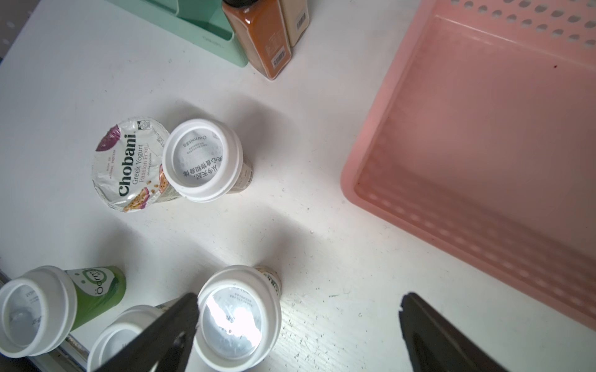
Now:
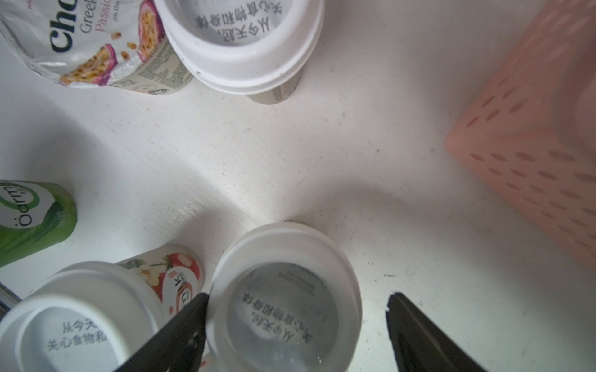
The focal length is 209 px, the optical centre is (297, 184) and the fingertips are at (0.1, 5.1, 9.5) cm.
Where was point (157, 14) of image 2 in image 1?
[164, 175]
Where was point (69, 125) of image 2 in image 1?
[123, 227]
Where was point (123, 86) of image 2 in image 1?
[152, 204]
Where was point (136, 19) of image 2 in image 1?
[158, 172]
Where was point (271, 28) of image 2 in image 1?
[217, 169]
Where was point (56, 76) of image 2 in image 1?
[121, 208]
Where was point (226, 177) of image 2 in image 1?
[215, 244]
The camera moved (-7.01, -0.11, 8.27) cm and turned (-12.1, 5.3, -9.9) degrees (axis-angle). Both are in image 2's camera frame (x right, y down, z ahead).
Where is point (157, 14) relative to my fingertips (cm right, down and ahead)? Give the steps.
In image 1: (164, 175)
Lens distortion: small, but non-square pixels can throw off triangulation
Depth: about 10.4 cm
Right of the camera: about -7.0 cm
Down from the camera: about -7.9 cm
Offset = (right, down, depth) - fingertips = (-7.0, -7.9, 10.4) - (0.1, 5.1, 9.5) = (-7.1, -13.0, 0.9) cm
Would the fingertips close on that exact spot? no
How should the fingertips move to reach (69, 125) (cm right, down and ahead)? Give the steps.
In image 1: (123, 227)
Lens distortion: small, but non-square pixels can throw off triangulation
Depth: about 15.8 cm
Right of the camera: about -17.3 cm
Down from the camera: about -4.2 cm
Offset = (right, down, depth) - fingertips = (-17.3, -4.2, 15.8) - (0.1, 5.1, 9.5) = (-17.4, -9.3, 6.3) cm
Would the fingertips close on that exact spot? no
